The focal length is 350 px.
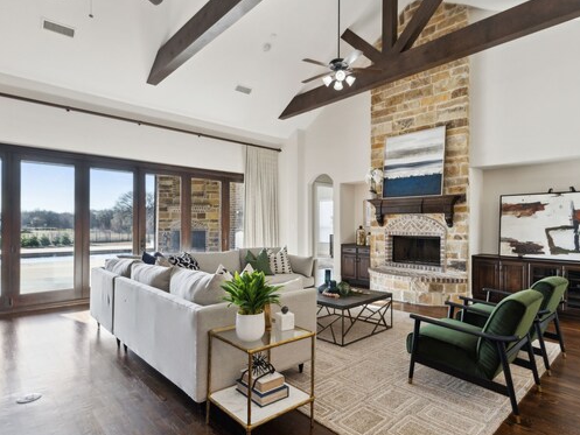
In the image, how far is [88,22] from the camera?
4.65 m

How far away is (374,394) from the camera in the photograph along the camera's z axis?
2555mm

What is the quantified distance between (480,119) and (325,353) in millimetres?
4350

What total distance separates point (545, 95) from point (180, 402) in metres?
5.71

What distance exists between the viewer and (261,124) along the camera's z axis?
24.2ft

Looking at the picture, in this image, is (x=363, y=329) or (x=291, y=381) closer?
(x=291, y=381)

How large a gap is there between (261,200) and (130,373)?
5.12 metres

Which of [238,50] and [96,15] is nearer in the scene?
[96,15]

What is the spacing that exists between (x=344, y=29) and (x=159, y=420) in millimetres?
6344

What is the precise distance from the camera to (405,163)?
5.96 meters

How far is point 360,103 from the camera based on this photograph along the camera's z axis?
22.7ft

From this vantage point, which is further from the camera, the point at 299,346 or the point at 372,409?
the point at 299,346

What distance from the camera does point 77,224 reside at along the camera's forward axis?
226 inches

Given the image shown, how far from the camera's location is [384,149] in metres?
6.30

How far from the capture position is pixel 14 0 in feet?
13.8

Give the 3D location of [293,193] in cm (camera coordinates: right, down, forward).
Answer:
(10, -55, 786)

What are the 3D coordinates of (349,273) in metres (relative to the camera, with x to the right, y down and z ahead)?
(1.25, 1.17, 7.10)

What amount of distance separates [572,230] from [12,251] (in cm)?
786

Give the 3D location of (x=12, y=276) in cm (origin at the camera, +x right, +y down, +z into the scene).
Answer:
(-392, 85, 522)

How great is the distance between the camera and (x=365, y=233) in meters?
7.17

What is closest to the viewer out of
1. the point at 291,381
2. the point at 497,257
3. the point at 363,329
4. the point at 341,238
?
the point at 291,381

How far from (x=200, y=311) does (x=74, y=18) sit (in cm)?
432

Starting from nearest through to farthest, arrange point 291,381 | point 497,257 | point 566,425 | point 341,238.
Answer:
point 566,425 < point 291,381 < point 497,257 < point 341,238
